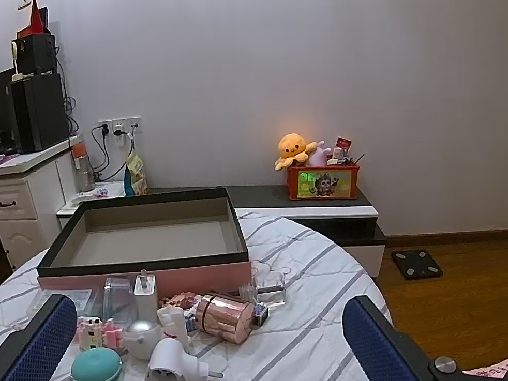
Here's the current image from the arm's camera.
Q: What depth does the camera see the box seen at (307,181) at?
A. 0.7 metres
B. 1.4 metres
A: B
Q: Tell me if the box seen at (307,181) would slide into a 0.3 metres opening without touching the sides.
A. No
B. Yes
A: B
